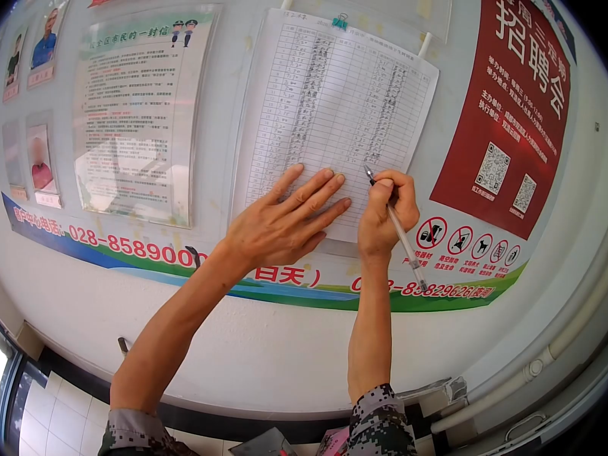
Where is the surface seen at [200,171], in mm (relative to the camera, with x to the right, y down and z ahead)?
(-129, -72, 266)

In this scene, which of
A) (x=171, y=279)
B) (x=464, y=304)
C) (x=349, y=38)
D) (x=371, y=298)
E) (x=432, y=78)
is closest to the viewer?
(x=349, y=38)

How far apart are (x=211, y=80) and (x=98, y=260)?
15.59 inches

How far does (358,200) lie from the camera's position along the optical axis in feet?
0.98

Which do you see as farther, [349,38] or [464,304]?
[464,304]

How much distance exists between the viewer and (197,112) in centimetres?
22.1

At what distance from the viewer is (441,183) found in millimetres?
301

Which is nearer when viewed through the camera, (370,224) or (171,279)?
(370,224)

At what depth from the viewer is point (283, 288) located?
15.12 inches

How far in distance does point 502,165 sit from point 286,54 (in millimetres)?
384

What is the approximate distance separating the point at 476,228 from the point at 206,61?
0.49 metres

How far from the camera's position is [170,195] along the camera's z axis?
0.27m

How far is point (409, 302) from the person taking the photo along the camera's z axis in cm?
43.9

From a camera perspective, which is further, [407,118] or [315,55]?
[407,118]

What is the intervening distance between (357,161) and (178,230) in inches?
10.44

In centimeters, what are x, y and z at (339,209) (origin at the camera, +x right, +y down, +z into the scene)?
(4.4, -2.3, 29.1)

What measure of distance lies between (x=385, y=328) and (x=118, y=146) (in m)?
0.45

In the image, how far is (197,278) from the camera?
25.5 centimetres

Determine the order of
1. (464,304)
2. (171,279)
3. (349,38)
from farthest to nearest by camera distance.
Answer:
(464,304) → (171,279) → (349,38)

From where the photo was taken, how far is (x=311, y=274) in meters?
0.37

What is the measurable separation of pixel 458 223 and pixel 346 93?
0.29m

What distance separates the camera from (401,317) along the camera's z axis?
0.70 m

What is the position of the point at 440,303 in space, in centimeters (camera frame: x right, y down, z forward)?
(32.9, 17.8, 46.6)
